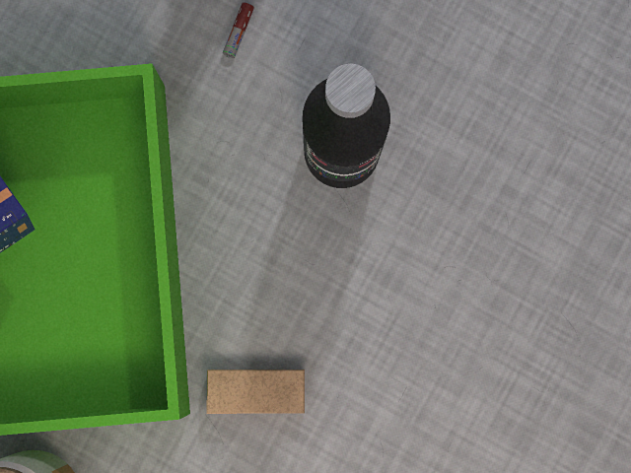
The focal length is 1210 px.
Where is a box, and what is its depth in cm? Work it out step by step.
Location: (255, 391)
Edges: (207, 391), (304, 391)
Size in the image = 304 - 207 = 97 px
True size ≈ 7.3 cm
Distance from the camera = focal length · true size / size in the image = 1210 · 7.3 / 97 = 91.1 cm
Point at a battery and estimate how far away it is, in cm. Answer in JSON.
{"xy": [238, 30], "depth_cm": 95.7}
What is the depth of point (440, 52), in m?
0.966
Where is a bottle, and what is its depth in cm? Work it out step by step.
Location: (345, 127)
Edges: (303, 126), (388, 126)
Size in the image = 388 - 303 = 85 px
True size ≈ 5.8 cm
Distance from the camera = focal length · true size / size in the image = 1210 · 5.8 / 85 = 82.6 cm
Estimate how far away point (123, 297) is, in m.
0.944
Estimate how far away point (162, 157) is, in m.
0.900
